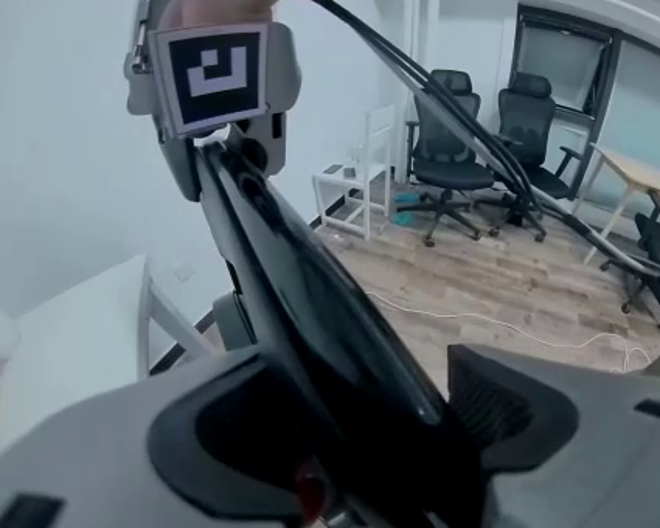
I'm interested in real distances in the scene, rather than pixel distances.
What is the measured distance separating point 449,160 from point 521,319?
126.3 cm

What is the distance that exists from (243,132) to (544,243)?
2091mm

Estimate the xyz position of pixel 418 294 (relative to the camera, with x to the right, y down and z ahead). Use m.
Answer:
(0.490, 0.178, 1.249)

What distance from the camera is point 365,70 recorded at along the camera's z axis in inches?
59.35

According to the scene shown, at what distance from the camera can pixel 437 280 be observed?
1300mm

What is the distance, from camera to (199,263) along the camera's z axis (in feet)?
3.541

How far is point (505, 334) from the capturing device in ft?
3.223

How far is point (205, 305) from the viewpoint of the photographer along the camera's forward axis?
1182 mm

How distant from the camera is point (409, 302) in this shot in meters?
1.223

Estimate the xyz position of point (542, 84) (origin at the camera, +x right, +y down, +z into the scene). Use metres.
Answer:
(1.553, -1.329, 0.991)

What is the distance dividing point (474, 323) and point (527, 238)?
3.265 ft

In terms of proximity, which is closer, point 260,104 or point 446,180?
point 260,104

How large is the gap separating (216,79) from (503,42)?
2.290 m

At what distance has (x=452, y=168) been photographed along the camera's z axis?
131.4 cm

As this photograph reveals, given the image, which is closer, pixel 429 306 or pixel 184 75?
pixel 184 75

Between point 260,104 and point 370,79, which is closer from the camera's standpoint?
point 260,104

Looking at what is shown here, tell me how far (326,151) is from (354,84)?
60.9 centimetres

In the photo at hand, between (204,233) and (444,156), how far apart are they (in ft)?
5.595

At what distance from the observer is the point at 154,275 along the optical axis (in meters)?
0.909

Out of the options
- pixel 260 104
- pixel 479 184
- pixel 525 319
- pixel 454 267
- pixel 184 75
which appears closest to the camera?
pixel 184 75

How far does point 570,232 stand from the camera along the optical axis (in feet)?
4.538

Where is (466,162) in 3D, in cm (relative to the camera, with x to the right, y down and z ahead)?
(98.5, -73.7, 141.4)

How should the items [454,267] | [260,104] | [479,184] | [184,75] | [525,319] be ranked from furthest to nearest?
[454,267] > [479,184] > [525,319] > [260,104] > [184,75]
